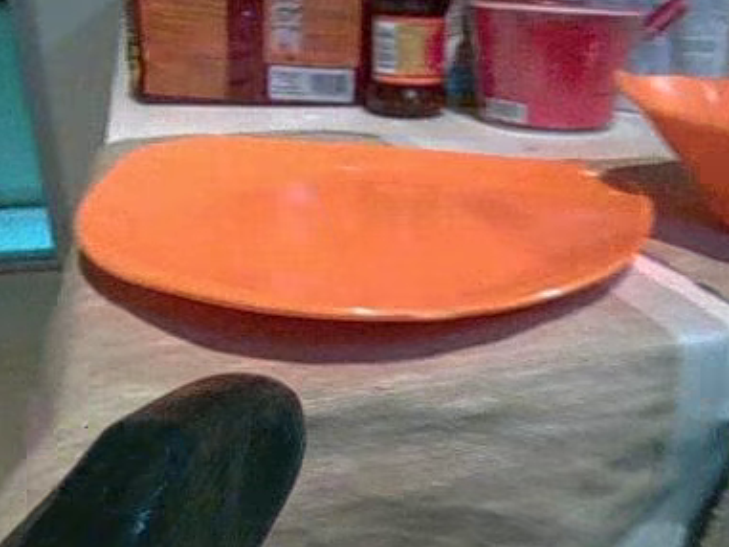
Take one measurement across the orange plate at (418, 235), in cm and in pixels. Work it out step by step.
Real size ≈ 20.5 cm
Edge pixels: (79, 216), (637, 248)
Size in pixels = √((637 - 79)² + (248 - 216)²) = 559 px
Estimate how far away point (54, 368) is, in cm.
22.2
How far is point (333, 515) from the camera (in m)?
0.224
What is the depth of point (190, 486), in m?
0.071
